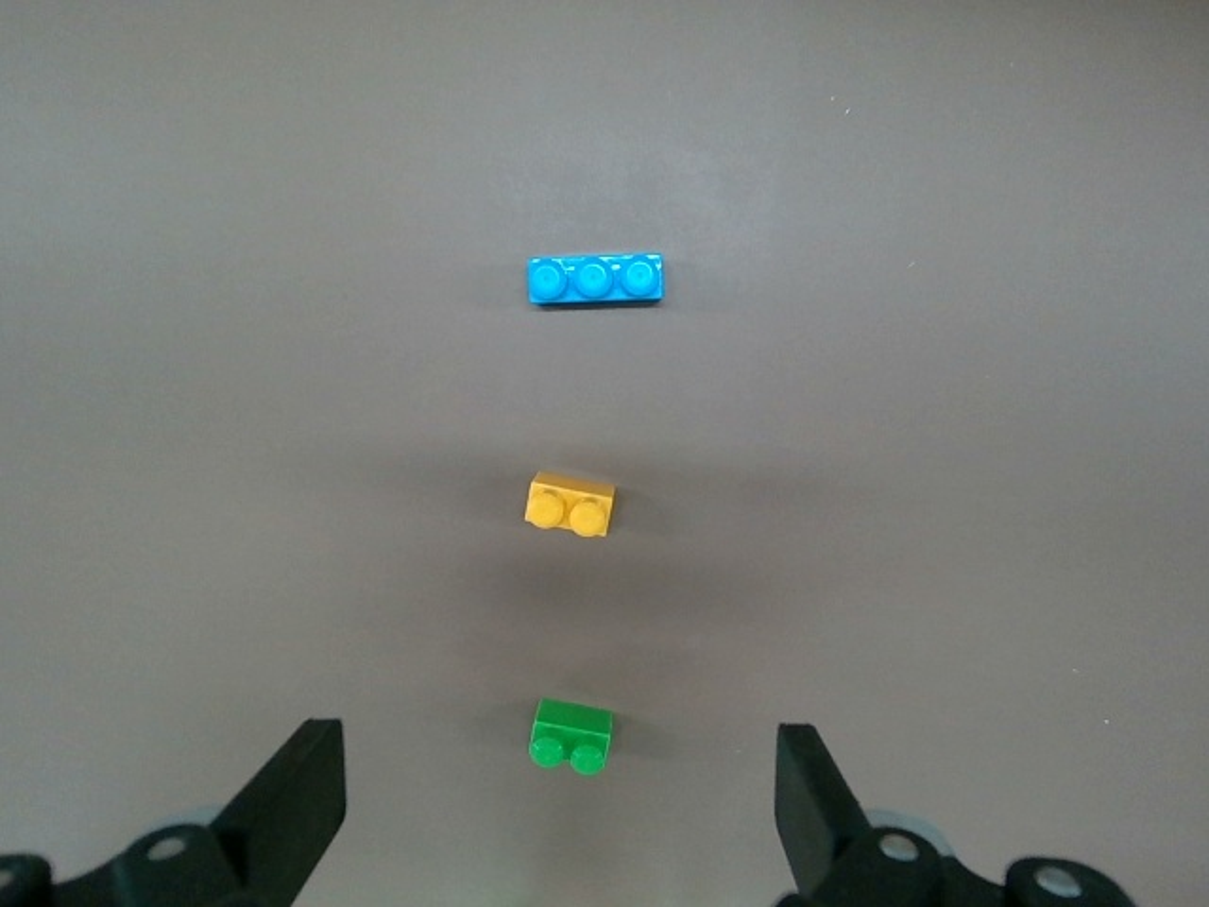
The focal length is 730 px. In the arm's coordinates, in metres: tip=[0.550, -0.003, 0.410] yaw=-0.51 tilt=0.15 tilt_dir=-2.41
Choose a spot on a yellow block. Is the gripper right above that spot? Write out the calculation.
Yellow block: pixel (563, 501)
Going straight down, the gripper lands at: (622, 422)
Offset right in the image ≈ -0.043 m
Offset up in the image ≈ -0.053 m
Image right, in the arm's axes = (cos(yaw), sin(yaw)) = (cos(-0.51), sin(-0.51)) = (0.873, -0.488)
Image up, in the arm's axes = (-sin(yaw), cos(yaw)) = (0.488, 0.873)
Move = offset right × image right + offset up × image up = -0.043 × (0.873, -0.488) + (-0.053) × (0.488, 0.873) = (-0.063, -0.025) m
New position = tip + move = (0.550, -0.003) + (-0.063, -0.025) = (0.487, -0.028) m
Distance to move = √((-0.063)² + (-0.025)²) = 0.068 m
Lined up (within 0.02 m)? 0.068 ≥ 0.02, so no
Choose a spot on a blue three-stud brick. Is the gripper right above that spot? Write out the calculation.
Blue three-stud brick: pixel (580, 278)
Going straight down, the gripper lands at: (622, 422)
Offset right in the image ≈ -0.026 m
Offset up in the image ≈ 0.107 m
Image right, in the arm's axes = (cos(yaw), sin(yaw)) = (cos(-0.51), sin(-0.51)) = (0.873, -0.488)
Image up, in the arm's axes = (-sin(yaw), cos(yaw)) = (0.488, 0.873)
Move = offset right × image right + offset up × image up = -0.026 × (0.873, -0.488) + 0.107 × (0.488, 0.873) = (0.030, 0.106) m
New position = tip + move = (0.550, -0.003) + (0.030, 0.106) = (0.580, 0.103) m
Distance to move = √(0.030² + 0.106²) = 0.110 m
Lined up (within 0.02 m)? 0.110 ≥ 0.02, so no
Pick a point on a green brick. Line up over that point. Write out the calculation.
Green brick: pixel (573, 732)
Going straight down, the gripper lands at: (622, 422)
Offset right in the image ≈ -0.041 m
Offset up in the image ≈ -0.242 m
Image right, in the arm's axes = (cos(yaw), sin(yaw)) = (cos(-0.51), sin(-0.51)) = (0.873, -0.488)
Image up, in the arm's axes = (-sin(yaw), cos(yaw)) = (0.488, 0.873)
Move = offset right × image right + offset up × image up = -0.041 × (0.873, -0.488) + (-0.242) × (0.488, 0.873) = (-0.154, -0.191) m
New position = tip + move = (0.550, -0.003) + (-0.154, -0.191) = (0.396, -0.194) m
Distance to move = √((-0.154)² + (-0.191)²) = 0.245 m
Lined up before moving (within 0.02 m)? 0.245 ≥ 0.02, so no
